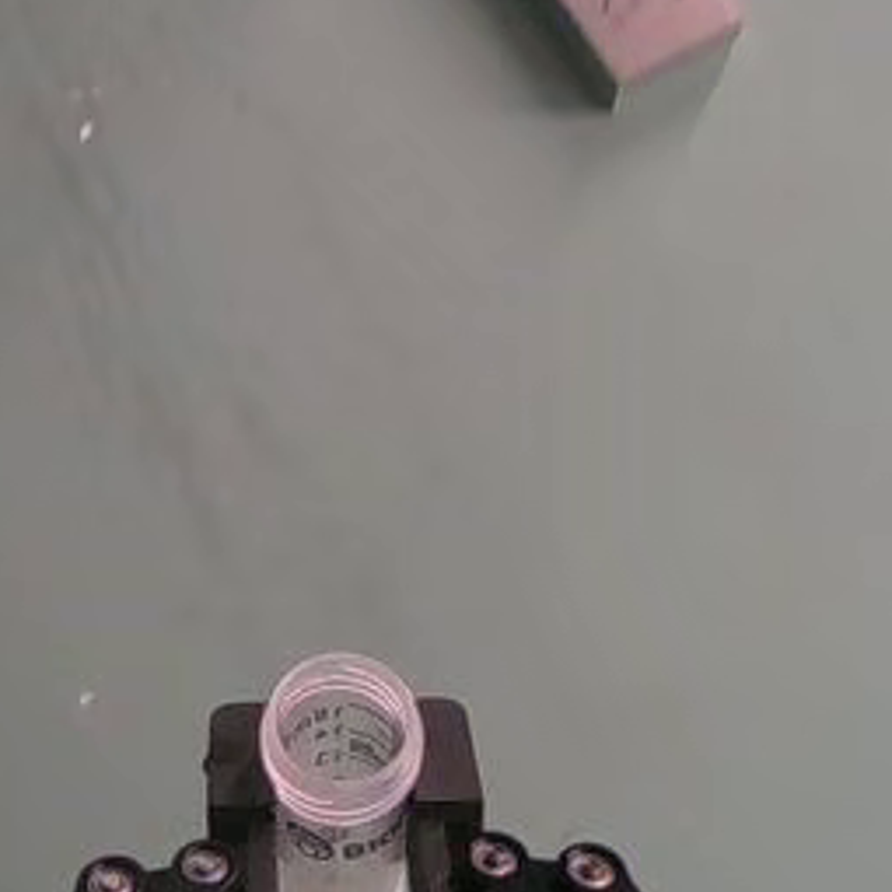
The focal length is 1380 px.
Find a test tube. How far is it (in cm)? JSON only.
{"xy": [341, 729], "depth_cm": 14.9}
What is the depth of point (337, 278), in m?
0.808
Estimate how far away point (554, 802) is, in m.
0.702
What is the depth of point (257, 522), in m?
0.769
